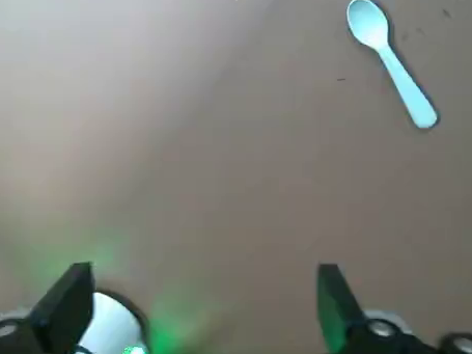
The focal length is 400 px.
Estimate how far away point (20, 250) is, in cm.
67.4
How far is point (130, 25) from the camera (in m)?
0.474
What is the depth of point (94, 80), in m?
0.514
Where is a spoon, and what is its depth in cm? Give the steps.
Position in the image: (368, 23)
Opposite edges: (353, 1), (436, 121)
Size in the image = √((436 − 353)² + (121 − 1)²) = 146 px
Physical size ≈ 15.7 cm
Distance = focal length × physical size ÷ size in the image = 400 × 15.7 ÷ 146 = 43.0 cm
